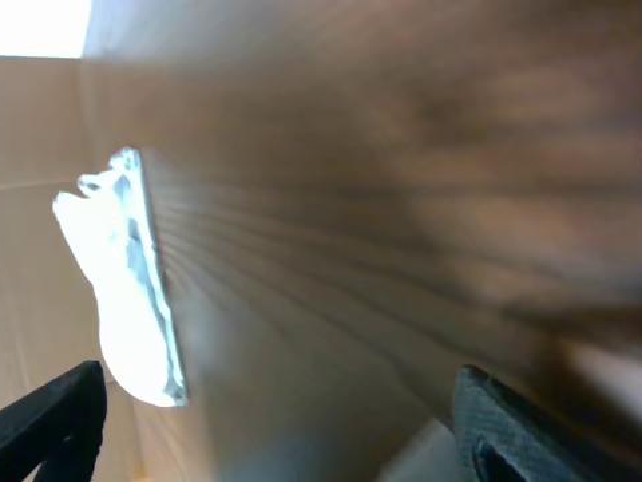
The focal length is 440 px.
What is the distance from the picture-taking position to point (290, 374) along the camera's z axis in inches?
7.87

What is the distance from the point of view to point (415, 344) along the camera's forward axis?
12.9cm

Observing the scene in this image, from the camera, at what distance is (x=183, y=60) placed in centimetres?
25.6

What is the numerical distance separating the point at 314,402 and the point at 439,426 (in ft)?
0.236

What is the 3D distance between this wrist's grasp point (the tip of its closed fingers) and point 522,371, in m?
0.055

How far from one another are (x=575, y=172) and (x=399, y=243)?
0.051 m

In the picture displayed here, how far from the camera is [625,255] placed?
0.081m

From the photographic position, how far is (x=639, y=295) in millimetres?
80

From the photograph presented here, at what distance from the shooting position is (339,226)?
0.150 meters

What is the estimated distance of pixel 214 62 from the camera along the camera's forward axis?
21.7cm

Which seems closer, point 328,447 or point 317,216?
point 317,216

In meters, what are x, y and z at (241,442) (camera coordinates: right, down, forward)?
(-0.052, 0.131, 0.278)

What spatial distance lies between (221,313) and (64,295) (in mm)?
598

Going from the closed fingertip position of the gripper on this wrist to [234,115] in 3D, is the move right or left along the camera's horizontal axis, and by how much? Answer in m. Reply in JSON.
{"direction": "left", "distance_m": 0.033}

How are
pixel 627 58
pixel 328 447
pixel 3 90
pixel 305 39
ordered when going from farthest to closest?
pixel 3 90, pixel 328 447, pixel 305 39, pixel 627 58

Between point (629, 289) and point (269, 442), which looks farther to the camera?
point (269, 442)

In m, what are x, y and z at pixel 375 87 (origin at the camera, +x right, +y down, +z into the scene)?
(0.015, -0.044, 0.125)

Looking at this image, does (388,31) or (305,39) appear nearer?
(388,31)

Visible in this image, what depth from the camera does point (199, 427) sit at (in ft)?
1.210

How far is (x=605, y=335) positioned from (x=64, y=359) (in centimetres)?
83.5

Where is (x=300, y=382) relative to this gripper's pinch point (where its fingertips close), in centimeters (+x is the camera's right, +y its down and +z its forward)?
(0.0, 2.8, 9.9)

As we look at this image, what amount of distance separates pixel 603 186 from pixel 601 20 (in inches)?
1.11

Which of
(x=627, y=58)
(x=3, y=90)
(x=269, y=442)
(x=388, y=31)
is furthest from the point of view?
(x=3, y=90)

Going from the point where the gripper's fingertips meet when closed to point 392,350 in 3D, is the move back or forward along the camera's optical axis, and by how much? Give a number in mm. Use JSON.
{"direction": "forward", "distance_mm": 43}

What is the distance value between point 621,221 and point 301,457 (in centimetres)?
17.4

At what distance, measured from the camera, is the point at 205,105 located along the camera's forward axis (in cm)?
23.7

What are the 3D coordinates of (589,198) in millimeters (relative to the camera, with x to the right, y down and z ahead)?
(49, -8, 84)
